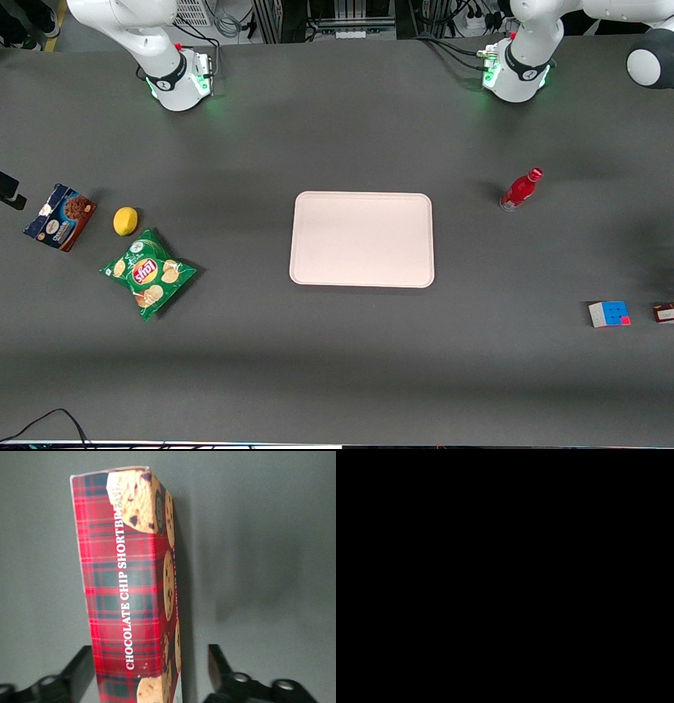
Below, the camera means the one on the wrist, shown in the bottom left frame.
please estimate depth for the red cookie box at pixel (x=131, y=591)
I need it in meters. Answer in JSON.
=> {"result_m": 0.110}
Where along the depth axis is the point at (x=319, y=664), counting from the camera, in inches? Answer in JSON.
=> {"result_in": 7.4}
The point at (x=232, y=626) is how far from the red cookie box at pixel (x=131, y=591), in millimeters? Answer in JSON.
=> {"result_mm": 117}
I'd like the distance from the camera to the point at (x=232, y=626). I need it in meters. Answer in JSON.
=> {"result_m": 0.193}
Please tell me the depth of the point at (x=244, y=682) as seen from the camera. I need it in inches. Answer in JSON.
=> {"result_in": 4.0}
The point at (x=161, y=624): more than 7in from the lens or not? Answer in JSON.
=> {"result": false}
